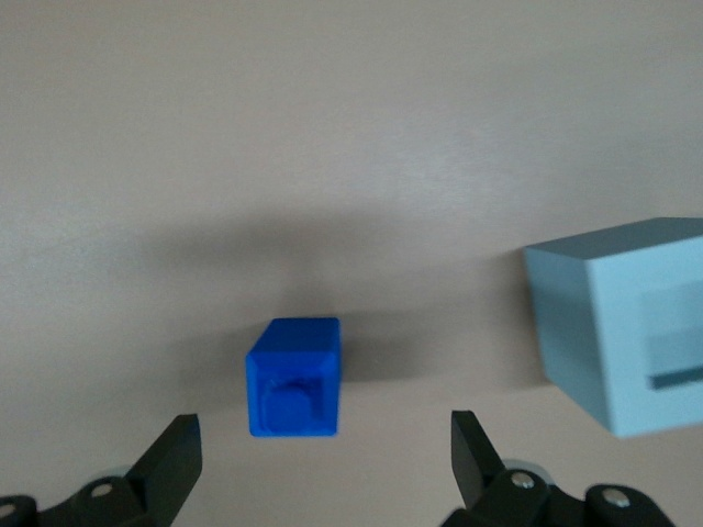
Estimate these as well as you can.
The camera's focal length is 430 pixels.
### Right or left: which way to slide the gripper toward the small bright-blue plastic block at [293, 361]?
left

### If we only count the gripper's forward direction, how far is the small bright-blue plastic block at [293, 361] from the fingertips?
48 millimeters

